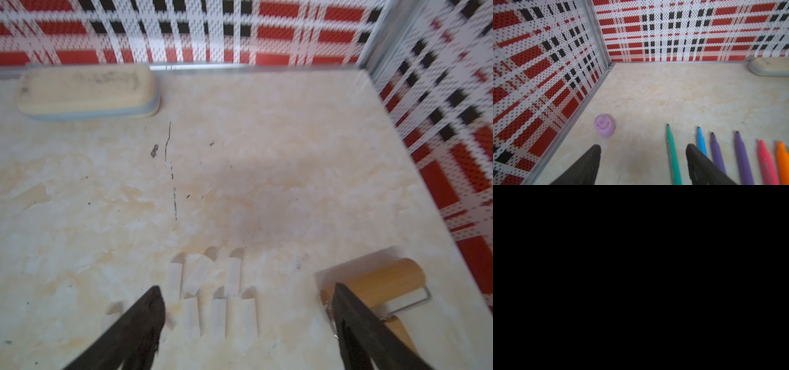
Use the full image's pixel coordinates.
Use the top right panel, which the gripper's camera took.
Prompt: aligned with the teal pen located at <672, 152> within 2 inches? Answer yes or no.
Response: No

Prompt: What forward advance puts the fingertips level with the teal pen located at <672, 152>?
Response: 7.6 centimeters

